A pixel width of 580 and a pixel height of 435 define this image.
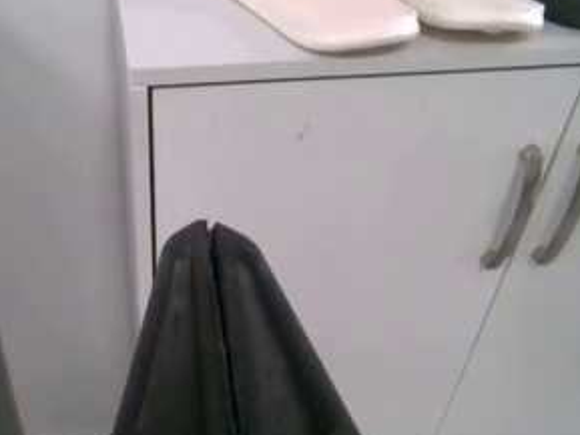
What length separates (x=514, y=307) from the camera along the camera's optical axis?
0.393m

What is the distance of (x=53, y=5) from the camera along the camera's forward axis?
0.432 meters

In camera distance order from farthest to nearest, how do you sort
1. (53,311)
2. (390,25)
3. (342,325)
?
1. (53,311)
2. (342,325)
3. (390,25)

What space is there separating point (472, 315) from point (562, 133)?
0.112m

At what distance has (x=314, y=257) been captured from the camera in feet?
1.095

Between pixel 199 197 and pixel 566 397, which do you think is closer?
pixel 199 197

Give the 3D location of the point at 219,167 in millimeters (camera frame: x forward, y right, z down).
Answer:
(288, -32, -22)

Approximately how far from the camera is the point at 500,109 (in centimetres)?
31.3

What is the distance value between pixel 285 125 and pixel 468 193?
0.103 metres

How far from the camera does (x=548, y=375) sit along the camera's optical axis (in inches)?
17.29

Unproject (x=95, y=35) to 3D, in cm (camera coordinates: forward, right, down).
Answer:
(44.9, -13.7, -12.8)

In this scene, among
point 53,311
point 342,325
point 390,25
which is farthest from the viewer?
point 53,311

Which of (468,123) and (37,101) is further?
(37,101)

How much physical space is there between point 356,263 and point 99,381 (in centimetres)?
40.2

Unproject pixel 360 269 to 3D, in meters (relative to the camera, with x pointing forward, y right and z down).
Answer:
(0.346, 0.033, 0.027)

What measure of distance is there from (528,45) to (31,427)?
601 mm

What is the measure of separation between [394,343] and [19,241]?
0.324 m

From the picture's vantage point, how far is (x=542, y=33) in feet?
1.032

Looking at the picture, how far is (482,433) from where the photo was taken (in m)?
0.462

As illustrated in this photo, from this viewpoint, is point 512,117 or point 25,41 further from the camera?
point 25,41

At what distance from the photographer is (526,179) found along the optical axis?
333mm

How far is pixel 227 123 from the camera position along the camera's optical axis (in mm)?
276

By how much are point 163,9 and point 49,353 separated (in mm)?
411
